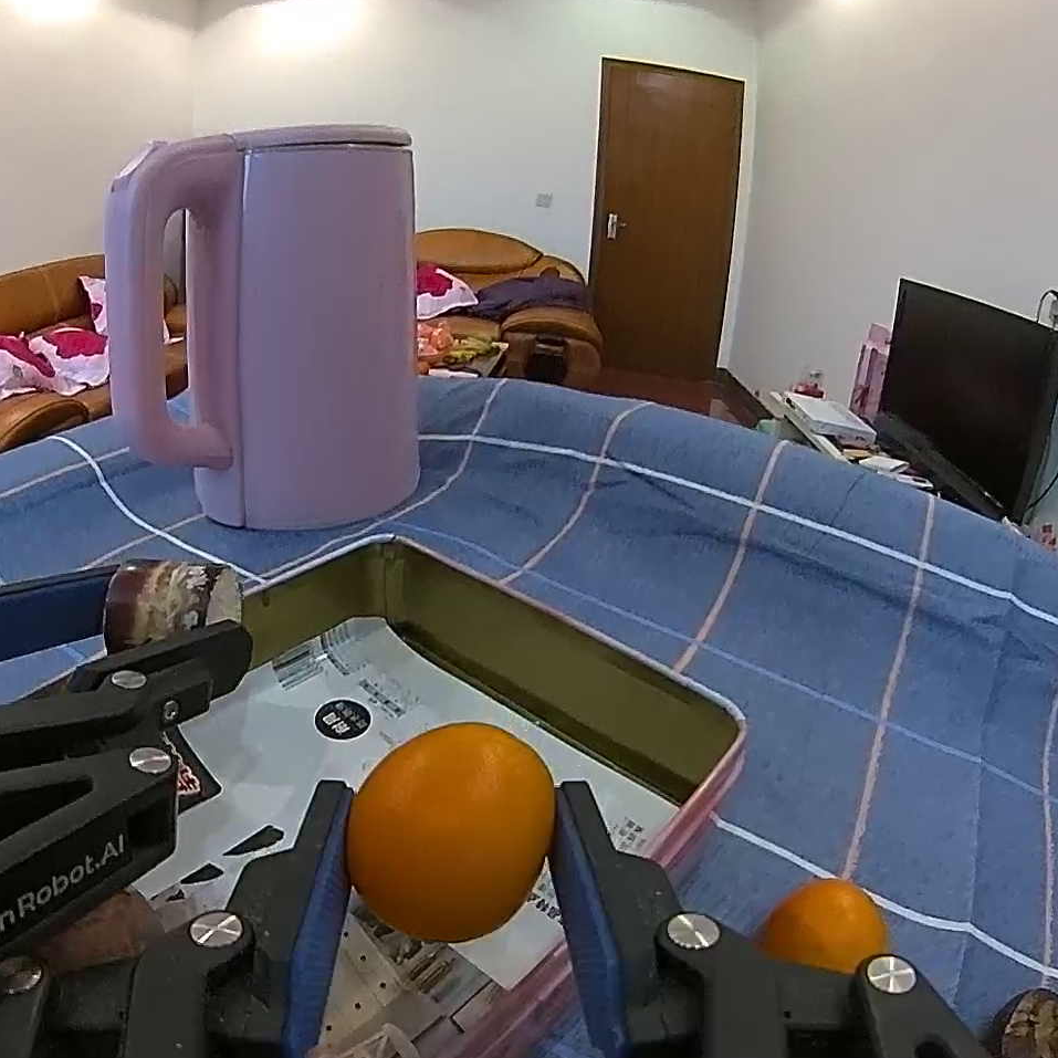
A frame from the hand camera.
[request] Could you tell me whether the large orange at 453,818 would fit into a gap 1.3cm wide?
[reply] no
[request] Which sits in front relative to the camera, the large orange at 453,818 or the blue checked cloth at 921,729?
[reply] large orange
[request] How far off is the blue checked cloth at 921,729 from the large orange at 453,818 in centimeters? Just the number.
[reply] 23
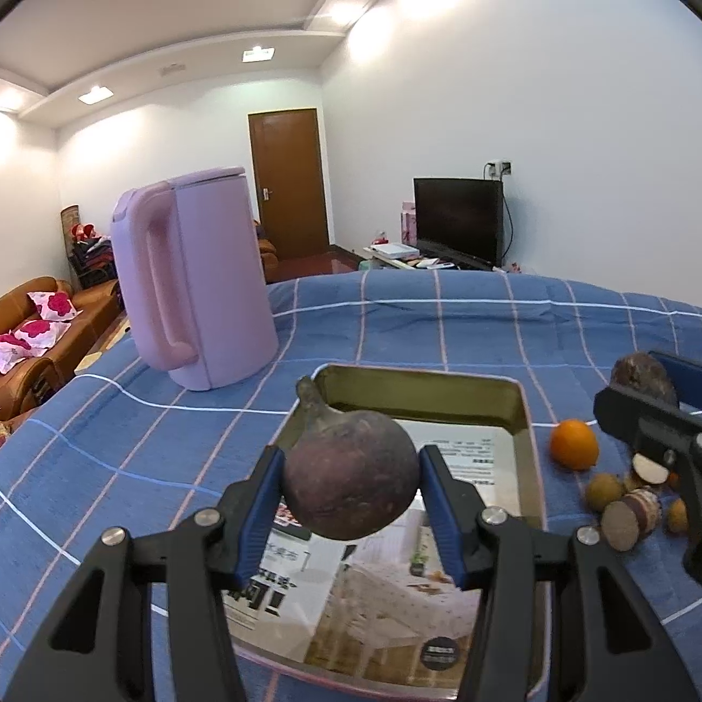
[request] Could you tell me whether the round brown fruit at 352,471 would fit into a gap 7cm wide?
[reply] yes
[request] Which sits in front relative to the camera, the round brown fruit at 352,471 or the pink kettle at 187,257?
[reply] round brown fruit
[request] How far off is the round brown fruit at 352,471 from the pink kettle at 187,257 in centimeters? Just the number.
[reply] 25
